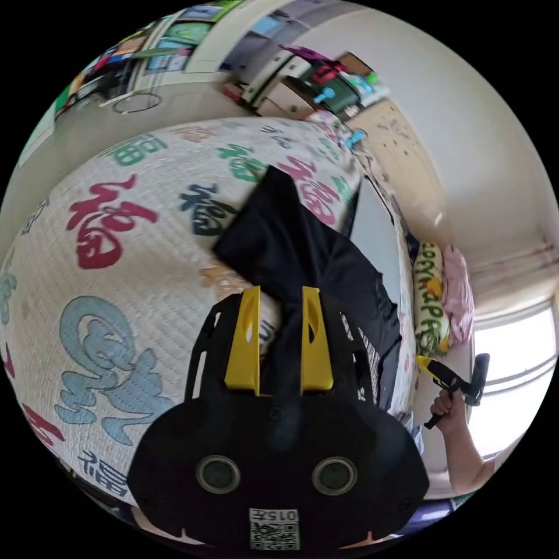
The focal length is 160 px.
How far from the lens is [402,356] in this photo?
843mm

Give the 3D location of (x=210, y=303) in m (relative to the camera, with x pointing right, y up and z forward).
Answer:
(-0.115, -0.026, 0.240)

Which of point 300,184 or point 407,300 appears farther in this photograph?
point 407,300

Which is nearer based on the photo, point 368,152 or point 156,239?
point 156,239

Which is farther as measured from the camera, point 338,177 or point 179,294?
point 338,177

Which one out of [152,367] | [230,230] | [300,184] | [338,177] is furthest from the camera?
[338,177]

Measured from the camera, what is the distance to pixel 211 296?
242 millimetres

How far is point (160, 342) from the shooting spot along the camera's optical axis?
0.182m

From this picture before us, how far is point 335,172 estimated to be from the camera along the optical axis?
67.5cm

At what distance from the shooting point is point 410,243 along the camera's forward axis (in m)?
1.674

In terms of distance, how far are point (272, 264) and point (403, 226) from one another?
88.54 inches

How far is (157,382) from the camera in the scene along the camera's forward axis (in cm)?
16.4

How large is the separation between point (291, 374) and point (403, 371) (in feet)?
3.593

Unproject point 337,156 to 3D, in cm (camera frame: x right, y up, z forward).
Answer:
(33.8, 81.3, 79.0)

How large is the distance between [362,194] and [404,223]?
4.899 feet

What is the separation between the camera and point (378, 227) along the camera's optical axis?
0.845 meters

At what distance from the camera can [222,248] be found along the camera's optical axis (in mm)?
265

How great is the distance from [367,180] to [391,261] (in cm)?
74.1

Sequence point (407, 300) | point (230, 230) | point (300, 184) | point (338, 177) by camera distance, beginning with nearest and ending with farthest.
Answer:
point (230, 230) → point (300, 184) → point (338, 177) → point (407, 300)

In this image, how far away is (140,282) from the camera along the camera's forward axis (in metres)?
0.174

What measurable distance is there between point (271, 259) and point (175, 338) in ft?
0.720

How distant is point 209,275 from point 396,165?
2304 millimetres

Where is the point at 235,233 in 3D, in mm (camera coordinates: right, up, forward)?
(-89, 99, 284)
